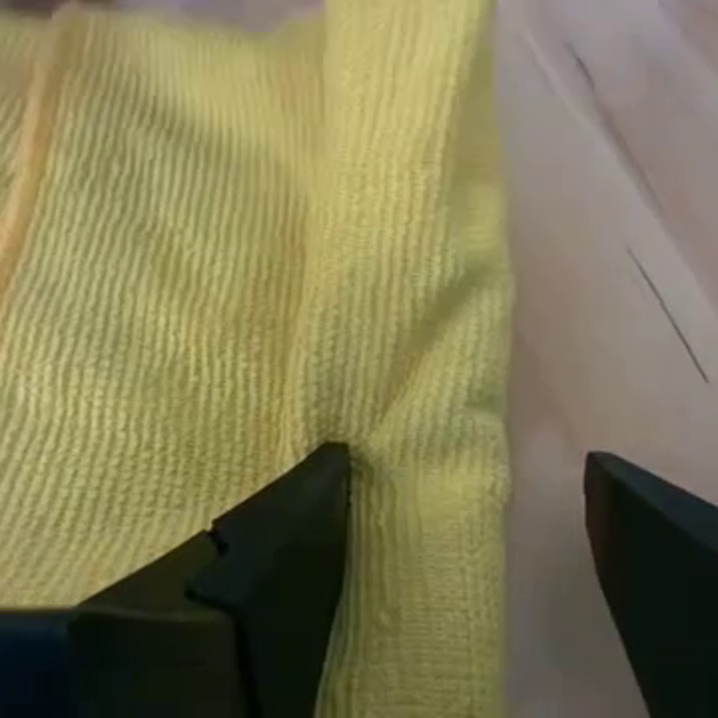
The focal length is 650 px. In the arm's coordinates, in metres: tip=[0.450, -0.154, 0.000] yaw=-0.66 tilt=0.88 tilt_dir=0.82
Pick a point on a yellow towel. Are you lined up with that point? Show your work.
Yellow towel: at (148, 278)
Going straight down, the gripper lands at: (468, 477)
Offset right in the image ~ -0.061 m
Offset up in the image ~ 0.040 m
Image right, in the arm's axes = (cos(yaw), sin(yaw)) = (cos(-0.66), sin(-0.66)) = (0.790, -0.613)
Image up, in the arm's axes = (-sin(yaw), cos(yaw)) = (0.613, 0.790)
Move = offset right * image right + offset up * image up = -0.061 * (0.790, -0.613) + 0.040 * (0.613, 0.790) = (-0.024, 0.069) m
Goal = tip + move = (0.450, -0.154) + (-0.024, 0.069) = (0.426, -0.085) m
Distance to move = sqrt((-0.024)**2 + 0.069**2) = 0.073 m
Lined up (within 0.02 m)? 0.073 >= 0.02, so no
